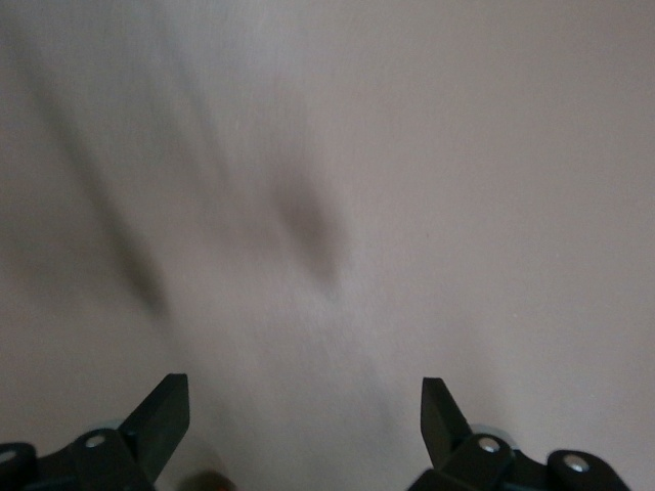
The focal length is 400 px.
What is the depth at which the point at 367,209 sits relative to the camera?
21.0cm

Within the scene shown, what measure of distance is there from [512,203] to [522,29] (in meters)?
0.092

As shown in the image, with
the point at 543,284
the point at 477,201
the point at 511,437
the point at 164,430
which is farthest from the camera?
the point at 511,437

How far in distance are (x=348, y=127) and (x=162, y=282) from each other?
120mm

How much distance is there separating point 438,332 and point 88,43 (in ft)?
0.745

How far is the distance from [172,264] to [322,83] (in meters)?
0.114

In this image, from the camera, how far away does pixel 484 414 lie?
259mm

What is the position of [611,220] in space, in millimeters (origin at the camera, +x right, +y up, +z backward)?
(176, 18, -246)

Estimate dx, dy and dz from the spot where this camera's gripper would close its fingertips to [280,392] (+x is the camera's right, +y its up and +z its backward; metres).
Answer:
(-0.018, -0.018, -0.058)

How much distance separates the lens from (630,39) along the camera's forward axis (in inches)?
8.72

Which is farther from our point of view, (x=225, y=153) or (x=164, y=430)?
(x=225, y=153)

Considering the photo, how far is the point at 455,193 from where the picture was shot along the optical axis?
0.219m

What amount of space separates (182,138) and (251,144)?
0.031 metres

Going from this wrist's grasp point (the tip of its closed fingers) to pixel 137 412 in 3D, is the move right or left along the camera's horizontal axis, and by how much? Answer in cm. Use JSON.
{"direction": "left", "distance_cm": 4.9}

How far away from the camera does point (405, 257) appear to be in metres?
0.221

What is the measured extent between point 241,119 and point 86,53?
68mm

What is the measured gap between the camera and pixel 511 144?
0.220 m

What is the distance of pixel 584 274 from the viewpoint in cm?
25.1

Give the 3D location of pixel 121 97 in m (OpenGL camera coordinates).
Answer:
(-0.092, 0.067, -0.173)

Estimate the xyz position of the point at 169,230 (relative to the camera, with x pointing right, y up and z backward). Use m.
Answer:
(-0.078, 0.009, -0.190)

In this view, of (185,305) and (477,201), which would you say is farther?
(477,201)

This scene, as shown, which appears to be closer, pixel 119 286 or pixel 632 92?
pixel 119 286

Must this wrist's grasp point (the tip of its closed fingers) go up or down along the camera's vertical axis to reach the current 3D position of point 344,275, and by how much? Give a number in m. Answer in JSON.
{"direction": "up", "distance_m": 0.048}

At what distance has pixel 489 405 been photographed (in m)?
0.258

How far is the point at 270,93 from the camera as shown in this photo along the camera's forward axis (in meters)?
0.187

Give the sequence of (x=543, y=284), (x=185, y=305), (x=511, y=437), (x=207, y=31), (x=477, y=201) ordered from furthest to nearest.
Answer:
(x=511, y=437)
(x=543, y=284)
(x=477, y=201)
(x=185, y=305)
(x=207, y=31)

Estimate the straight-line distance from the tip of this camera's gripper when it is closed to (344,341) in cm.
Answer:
6.3
